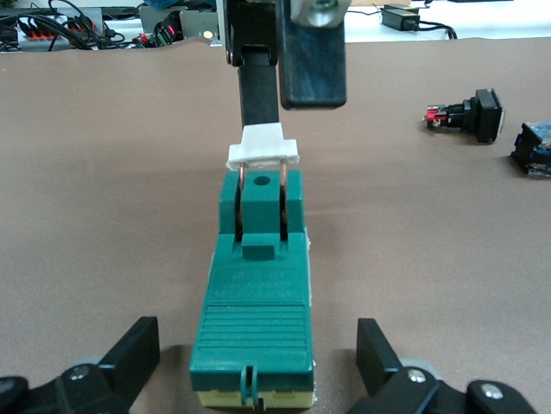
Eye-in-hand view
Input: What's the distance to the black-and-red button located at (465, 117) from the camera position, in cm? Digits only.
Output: 30.7
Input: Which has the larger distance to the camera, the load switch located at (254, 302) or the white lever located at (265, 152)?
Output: white lever
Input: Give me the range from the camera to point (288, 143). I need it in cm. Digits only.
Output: 18.4
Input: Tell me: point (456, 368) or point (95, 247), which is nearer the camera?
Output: point (456, 368)
